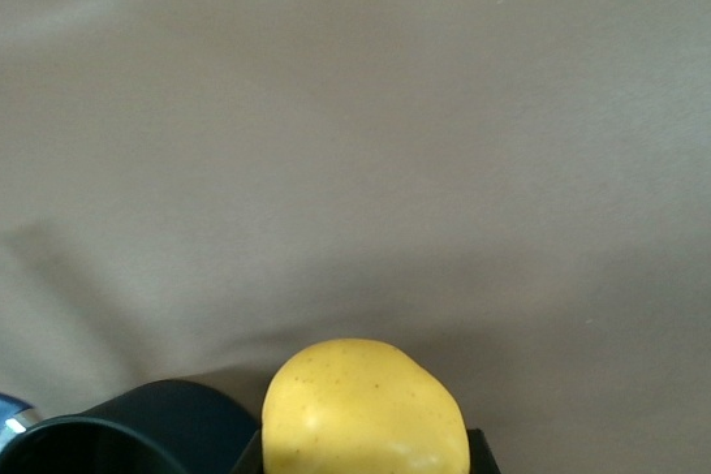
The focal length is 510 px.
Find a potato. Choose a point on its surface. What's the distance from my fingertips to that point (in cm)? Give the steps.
Where the fingertips would meet: pixel (371, 451), depth ≈ 16.4 cm
Potato: pixel (367, 457), depth ≈ 12.0 cm
Forward = object depth - fingertip depth = 12.0 - 16.4 = -4.4 cm
Right of the fingertips ≈ 0.2 cm
Down from the fingertips ≈ -1.4 cm
Total distance = √(forward² + right² + down²) = √((-4.4)² + 0.2² + (-1.4)²) = 4.6 cm
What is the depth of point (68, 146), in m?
0.35
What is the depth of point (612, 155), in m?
0.28
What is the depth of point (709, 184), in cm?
27.1
